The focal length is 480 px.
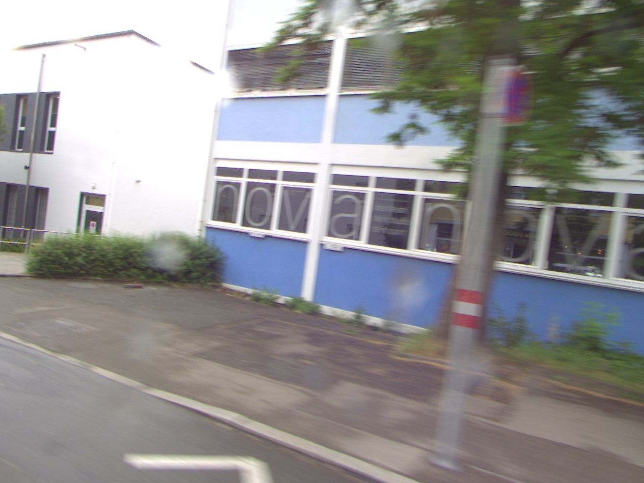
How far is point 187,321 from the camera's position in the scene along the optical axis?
7.55 meters

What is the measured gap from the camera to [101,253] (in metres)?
11.5

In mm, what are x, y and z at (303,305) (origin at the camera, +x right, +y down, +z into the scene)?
(-486, 1629, 12731)

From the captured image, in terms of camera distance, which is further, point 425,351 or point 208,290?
point 208,290

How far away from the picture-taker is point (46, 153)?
22.1 meters

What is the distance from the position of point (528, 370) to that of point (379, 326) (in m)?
5.09

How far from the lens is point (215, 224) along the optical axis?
14814 mm

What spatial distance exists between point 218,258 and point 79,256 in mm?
4103

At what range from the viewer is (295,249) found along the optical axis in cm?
1328

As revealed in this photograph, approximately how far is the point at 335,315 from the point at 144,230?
38.8 feet

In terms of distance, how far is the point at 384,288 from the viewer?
11908mm

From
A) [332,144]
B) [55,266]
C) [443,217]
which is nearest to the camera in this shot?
[55,266]

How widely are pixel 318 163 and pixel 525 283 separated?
5910 millimetres

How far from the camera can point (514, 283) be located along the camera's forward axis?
1044 cm

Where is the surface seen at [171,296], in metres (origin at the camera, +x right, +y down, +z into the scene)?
(-3.15, 1.10, 10.08)

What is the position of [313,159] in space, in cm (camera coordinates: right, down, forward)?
(-24, -212, 1310)

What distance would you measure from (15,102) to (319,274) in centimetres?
1935

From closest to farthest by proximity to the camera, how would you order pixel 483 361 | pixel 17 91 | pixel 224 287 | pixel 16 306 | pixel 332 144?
pixel 483 361 → pixel 16 306 → pixel 332 144 → pixel 224 287 → pixel 17 91

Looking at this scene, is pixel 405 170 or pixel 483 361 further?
pixel 405 170

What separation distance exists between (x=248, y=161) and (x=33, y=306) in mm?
7834

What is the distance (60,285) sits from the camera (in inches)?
388

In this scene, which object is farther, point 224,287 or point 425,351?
point 224,287

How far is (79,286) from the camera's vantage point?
32.8ft
